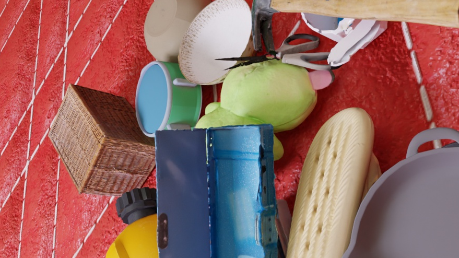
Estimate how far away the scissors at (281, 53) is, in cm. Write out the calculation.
Opposite edges: (215, 59), (340, 65)
Actual span across the view ≈ 16.0 cm
Apparent span = √((340 - 215)² + (65 - 59)²) = 125 px
Focal length ≈ 480 px
Distance = focal length × actual span / apparent span = 480 × 16.0 / 125 = 61.4 cm
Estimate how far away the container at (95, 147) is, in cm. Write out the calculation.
Opposite edges: (101, 91), (101, 194)
Actual span across the view ≈ 17.9 cm
Apparent span = 194 - 91 = 103 px
Distance = focal length × actual span / apparent span = 480 × 17.9 / 103 = 83.4 cm
